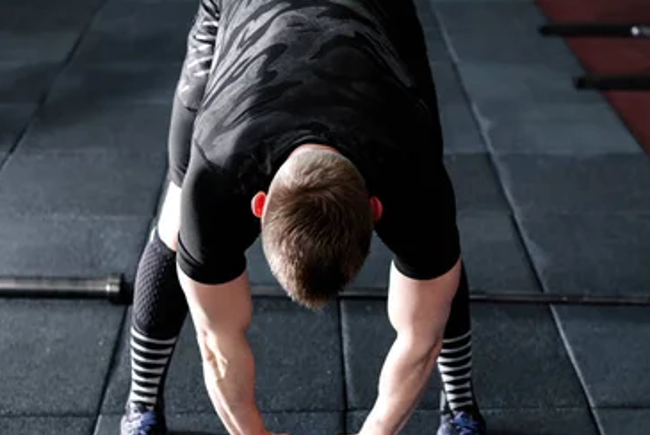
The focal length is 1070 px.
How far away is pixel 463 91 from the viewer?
11.0 feet

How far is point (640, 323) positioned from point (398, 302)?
3.20 ft

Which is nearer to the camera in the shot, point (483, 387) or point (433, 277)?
point (433, 277)

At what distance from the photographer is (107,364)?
6.56ft

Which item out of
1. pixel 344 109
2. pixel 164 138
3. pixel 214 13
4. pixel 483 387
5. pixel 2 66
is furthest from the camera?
pixel 2 66

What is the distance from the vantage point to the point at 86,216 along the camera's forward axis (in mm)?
2547

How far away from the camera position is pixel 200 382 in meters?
1.96

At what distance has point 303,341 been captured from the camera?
2.08 meters

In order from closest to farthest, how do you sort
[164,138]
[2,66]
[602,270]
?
[602,270]
[164,138]
[2,66]

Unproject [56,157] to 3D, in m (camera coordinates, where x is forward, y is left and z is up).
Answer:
(2.85, 0.72, 0.16)

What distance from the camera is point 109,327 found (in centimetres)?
211

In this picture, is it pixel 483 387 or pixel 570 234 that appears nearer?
pixel 483 387

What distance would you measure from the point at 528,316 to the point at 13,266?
1100 mm

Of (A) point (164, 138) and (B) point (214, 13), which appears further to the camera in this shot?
(A) point (164, 138)

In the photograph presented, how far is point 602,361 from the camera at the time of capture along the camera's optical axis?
2.03 meters

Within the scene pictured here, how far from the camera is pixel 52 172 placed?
2.77 m

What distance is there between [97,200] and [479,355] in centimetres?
108

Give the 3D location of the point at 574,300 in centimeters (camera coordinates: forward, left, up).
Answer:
(213, -49, -16)

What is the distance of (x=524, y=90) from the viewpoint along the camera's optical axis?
3.38 meters

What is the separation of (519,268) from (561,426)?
1.85 feet

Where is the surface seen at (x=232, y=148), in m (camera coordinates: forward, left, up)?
(1.16, 0.10, 0.07)

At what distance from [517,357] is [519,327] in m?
0.11

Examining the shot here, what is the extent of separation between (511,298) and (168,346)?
76cm
